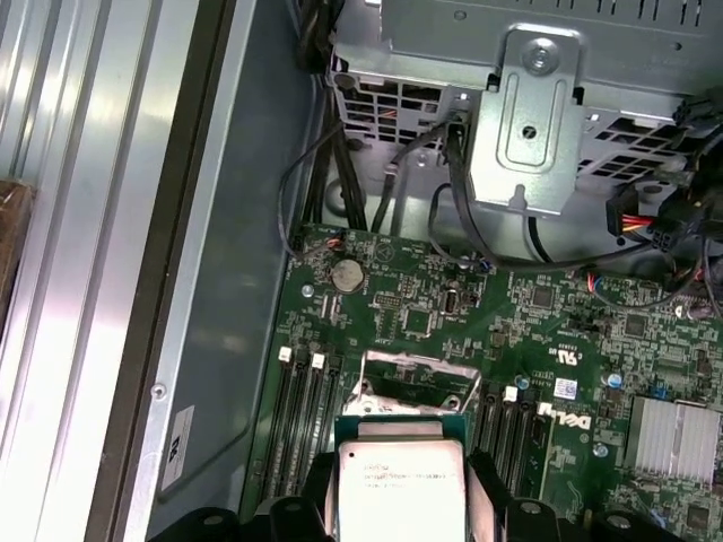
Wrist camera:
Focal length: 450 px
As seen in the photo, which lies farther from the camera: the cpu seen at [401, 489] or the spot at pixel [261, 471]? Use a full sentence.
Between the spot at pixel [261, 471] and the cpu seen at [401, 489], the one that lies farther from the camera is the spot at pixel [261, 471].
